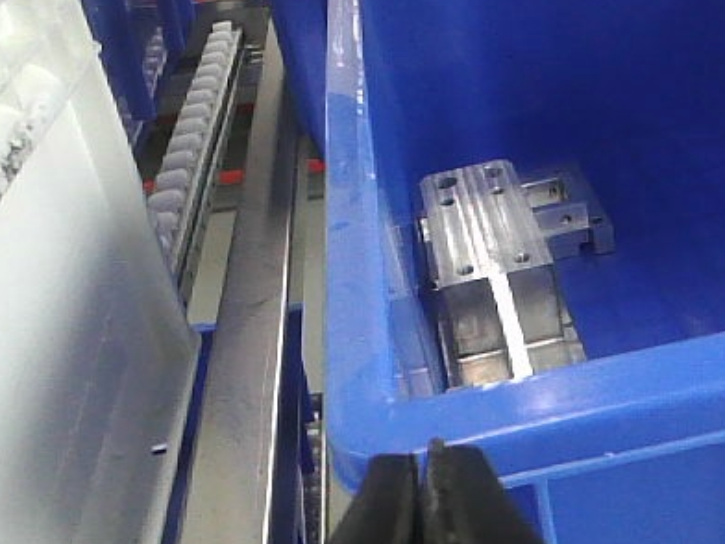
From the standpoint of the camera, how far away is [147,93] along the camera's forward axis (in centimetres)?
86.3

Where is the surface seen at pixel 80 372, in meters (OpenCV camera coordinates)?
(-0.114, 0.041, 0.384)

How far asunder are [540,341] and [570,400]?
0.278m

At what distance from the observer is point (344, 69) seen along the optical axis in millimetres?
369

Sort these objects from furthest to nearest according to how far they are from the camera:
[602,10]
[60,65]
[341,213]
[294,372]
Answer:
1. [602,10]
2. [294,372]
3. [60,65]
4. [341,213]

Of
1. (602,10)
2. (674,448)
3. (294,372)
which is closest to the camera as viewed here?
(674,448)

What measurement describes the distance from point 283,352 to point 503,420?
0.958 feet

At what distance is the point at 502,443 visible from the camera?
0.180 m

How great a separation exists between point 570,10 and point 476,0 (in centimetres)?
6.2

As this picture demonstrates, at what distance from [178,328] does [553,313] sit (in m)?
0.192

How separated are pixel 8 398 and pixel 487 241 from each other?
0.248 m

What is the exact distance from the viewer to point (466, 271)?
452mm

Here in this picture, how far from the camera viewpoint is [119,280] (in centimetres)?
43.1

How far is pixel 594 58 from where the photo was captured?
0.602 meters

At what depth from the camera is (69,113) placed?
0.381m

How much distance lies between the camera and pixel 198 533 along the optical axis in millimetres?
362

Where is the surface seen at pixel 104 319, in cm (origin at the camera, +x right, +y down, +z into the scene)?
(-11.2, 2.1, 41.0)

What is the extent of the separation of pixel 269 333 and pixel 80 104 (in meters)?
0.150

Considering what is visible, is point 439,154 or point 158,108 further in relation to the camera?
point 158,108

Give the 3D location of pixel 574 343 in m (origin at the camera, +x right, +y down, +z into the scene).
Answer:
(0.107, 0.036, 0.456)

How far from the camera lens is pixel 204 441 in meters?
0.409

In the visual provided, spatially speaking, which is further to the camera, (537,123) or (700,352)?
(537,123)

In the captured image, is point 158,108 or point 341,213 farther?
point 158,108
